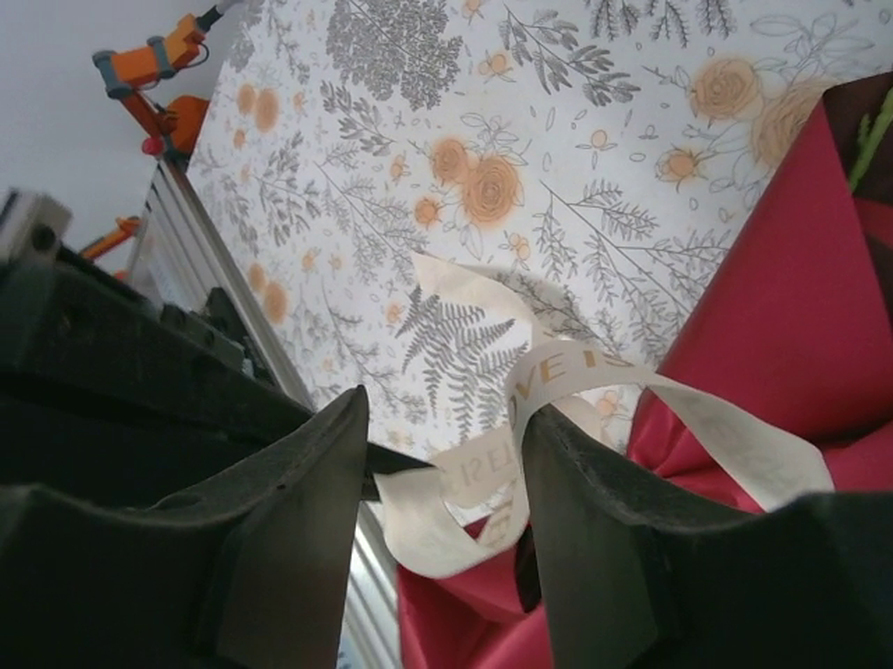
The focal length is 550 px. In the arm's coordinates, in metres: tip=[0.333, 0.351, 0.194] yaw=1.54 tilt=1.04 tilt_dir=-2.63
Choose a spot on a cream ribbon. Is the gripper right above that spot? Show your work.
Cream ribbon: pixel (776, 466)
Going straight down, the gripper lands at: (672, 360)
Offset right in the picture ≈ 0.070 m
Offset up in the picture ≈ -0.017 m
Picture right, in the arm's axes = (cos(yaw), sin(yaw)) = (cos(1.54), sin(1.54)) = (0.031, 1.000)
Picture up, in the arm's axes = (-sin(yaw), cos(yaw)) = (-1.000, 0.031)
Move = offset right × picture right + offset up × picture up = 0.070 × (0.031, 1.000) + (-0.017) × (-1.000, 0.031) = (0.019, 0.069) m
Target = tip + move = (0.333, 0.351) + (0.019, 0.069) = (0.352, 0.420) m
Distance to move = √(0.019² + 0.069²) = 0.072 m
Lined up (within 0.02 m)? 0.072 ≥ 0.02, so no
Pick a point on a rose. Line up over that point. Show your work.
Rose: pixel (727, 91)
Going straight down, the gripper lands at: (672, 360)
Offset right in the picture ≈ 0.025 m
Offset up in the picture ≈ 0.131 m
Picture right, in the arm's axes = (cos(yaw), sin(yaw)) = (cos(1.54), sin(1.54)) = (0.031, 1.000)
Picture up, in the arm's axes = (-sin(yaw), cos(yaw)) = (-1.000, 0.031)
Move = offset right × picture right + offset up × picture up = 0.025 × (0.031, 1.000) + 0.131 × (-1.000, 0.031) = (-0.130, 0.029) m
Target = tip + move = (0.333, 0.351) + (-0.130, 0.029) = (0.203, 0.380) m
Distance to move = √((-0.130)² + 0.029²) = 0.133 m
Already lined up (within 0.02 m)? 0.133 ≥ 0.02, so no
